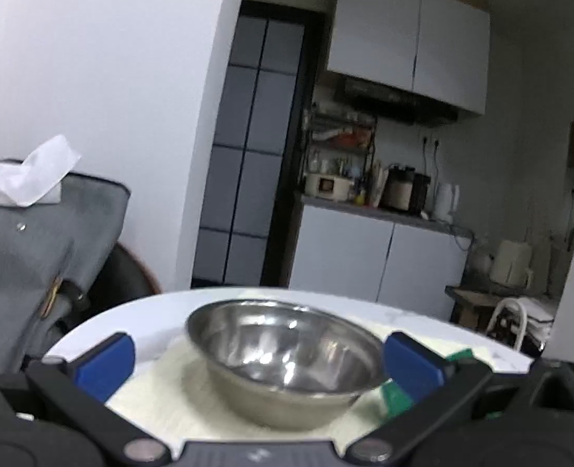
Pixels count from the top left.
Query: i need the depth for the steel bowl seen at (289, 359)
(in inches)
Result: The steel bowl seen at (289, 359) sits about 12.0 in away.
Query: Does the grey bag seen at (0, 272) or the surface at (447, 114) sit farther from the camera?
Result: The surface at (447, 114) is the more distant one.
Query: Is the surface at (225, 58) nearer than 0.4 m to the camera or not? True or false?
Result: False.
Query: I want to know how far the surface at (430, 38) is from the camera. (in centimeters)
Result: Approximately 187.7 cm.
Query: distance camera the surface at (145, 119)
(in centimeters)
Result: It's 62.6 cm away.
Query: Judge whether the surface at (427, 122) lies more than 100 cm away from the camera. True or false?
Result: True.
